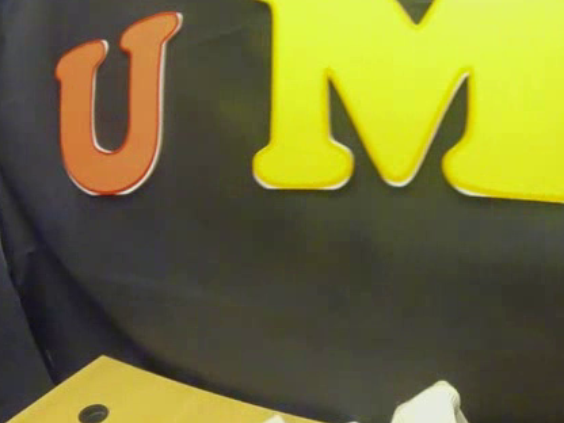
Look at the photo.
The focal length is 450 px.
Estimate depth: the surface at (406, 204). No need to be exact. -> 17 inches
Tell me the distance between the camera and the surface at (456, 132). No need to be exact. -> 15 inches
i need the depth for the surface at (250, 72)
No need to be exact. -> 19 inches
Measure how far the surface at (156, 359) and the surface at (63, 198) are from each other. No need to be exact. -> 15 inches
The surface at (63, 198) is how far from the camera? No need to be exact. -> 29 inches
how far away is the surface at (156, 359) from the camera in this shot
No need to be exact. -> 28 inches
